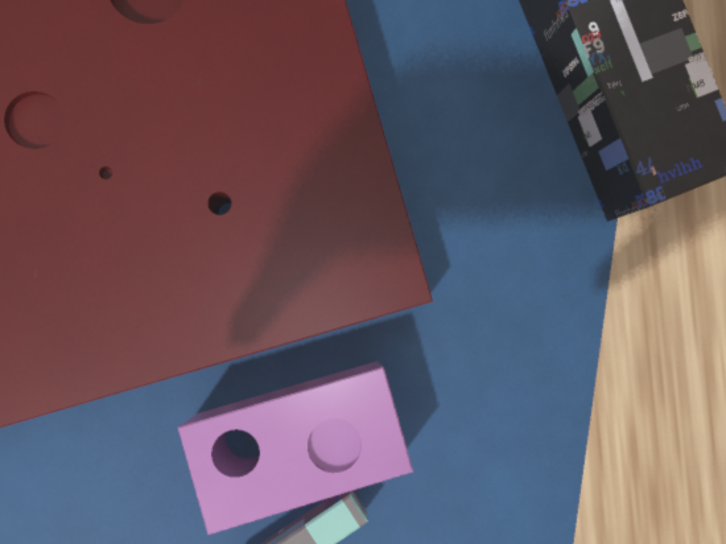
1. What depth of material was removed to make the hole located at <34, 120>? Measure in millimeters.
3
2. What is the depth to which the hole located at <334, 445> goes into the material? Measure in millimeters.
3
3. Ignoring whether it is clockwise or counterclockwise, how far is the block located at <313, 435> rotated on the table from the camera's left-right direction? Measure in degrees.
16
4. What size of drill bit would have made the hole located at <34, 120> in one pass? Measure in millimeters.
19
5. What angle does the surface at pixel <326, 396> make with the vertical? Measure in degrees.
90
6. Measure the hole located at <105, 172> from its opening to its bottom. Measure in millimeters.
4
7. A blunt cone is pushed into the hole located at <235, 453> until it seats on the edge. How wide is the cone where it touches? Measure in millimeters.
15
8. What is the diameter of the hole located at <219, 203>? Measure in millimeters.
8
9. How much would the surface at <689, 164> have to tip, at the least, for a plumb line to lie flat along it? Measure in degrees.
90
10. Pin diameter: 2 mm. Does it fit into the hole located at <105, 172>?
yes
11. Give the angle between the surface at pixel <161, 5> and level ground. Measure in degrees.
0
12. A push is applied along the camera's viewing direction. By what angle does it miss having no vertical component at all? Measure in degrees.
85
